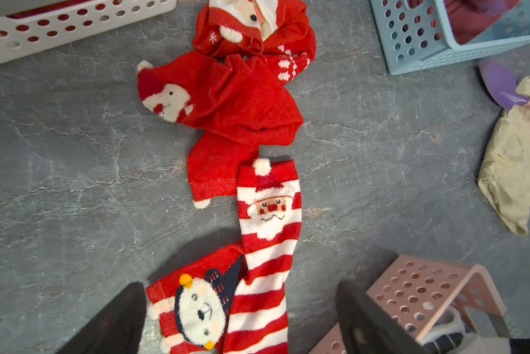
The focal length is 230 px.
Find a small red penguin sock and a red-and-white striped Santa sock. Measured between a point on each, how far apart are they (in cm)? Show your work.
Small red penguin sock: at (190, 296), depth ≈ 21.7 cm
Red-and-white striped Santa sock: at (268, 182), depth ≈ 25.6 cm
Gap across the image ≈ 12.5 cm
Depth gap = 25.6 − 21.7 = 3.9 cm
Total distance = √(gap across the image² + depth gap²) = √(12.5² + 3.9²) = 13.1 cm
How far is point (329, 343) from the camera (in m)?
0.258
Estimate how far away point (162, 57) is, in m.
0.243
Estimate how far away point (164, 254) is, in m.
0.232
